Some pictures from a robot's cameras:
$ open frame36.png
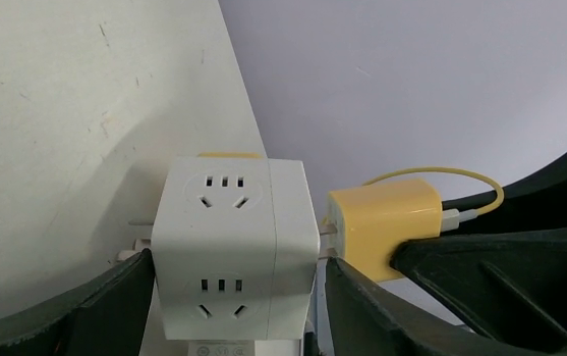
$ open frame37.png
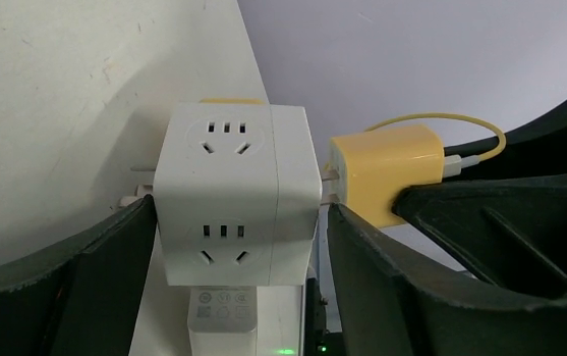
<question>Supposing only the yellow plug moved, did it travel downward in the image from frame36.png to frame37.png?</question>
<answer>No.</answer>
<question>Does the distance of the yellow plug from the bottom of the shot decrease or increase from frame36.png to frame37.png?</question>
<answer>Increase.</answer>
